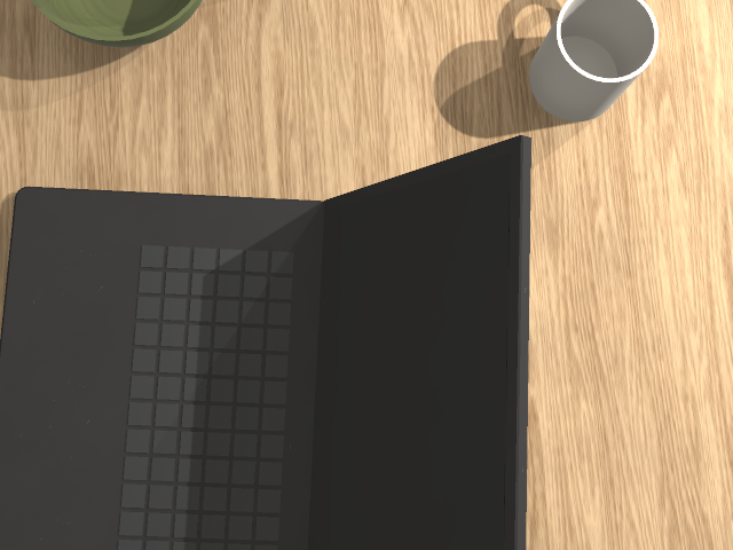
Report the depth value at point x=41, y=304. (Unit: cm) 64.8 cm
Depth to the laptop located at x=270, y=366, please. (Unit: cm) 64.7 cm
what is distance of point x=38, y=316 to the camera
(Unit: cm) 64.7 cm
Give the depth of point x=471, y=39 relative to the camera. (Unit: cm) 70.4 cm
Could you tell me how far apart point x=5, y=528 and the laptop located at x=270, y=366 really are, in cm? 21.5 cm
